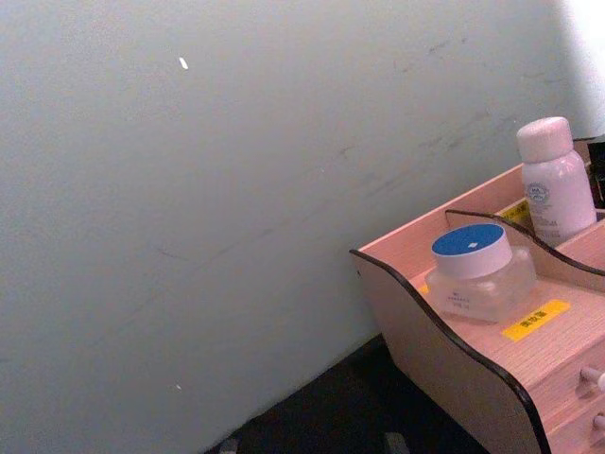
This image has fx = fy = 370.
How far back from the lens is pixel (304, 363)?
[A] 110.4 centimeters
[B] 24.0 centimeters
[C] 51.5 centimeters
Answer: [C]
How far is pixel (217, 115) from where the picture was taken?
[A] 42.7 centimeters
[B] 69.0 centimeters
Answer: [A]
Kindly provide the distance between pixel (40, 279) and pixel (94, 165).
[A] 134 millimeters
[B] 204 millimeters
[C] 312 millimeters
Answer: [A]
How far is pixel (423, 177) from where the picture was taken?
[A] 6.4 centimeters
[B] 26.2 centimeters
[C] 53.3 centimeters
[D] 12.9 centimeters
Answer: [C]
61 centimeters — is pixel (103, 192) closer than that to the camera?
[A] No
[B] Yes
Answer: [B]
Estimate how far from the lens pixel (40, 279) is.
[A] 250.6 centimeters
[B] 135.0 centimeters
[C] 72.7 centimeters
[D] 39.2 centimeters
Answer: [D]
